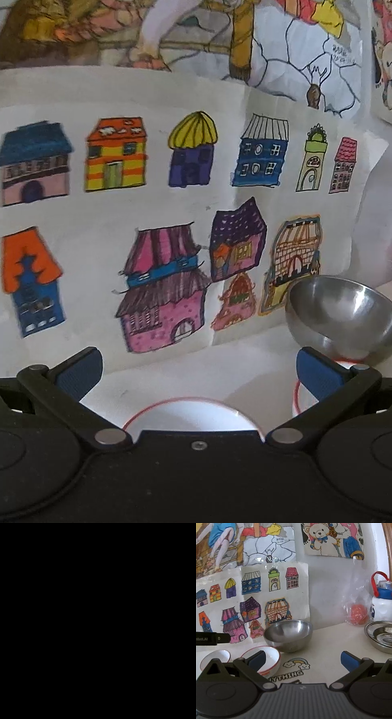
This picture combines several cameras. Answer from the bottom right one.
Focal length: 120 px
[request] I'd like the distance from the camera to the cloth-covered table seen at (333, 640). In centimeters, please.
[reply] About 31.8 cm
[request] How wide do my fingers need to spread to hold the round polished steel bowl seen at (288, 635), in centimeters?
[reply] About 11.7 cm
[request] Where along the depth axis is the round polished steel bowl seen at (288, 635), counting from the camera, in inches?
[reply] About 12.4 in
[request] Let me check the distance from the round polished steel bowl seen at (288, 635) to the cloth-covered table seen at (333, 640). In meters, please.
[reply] About 0.126 m
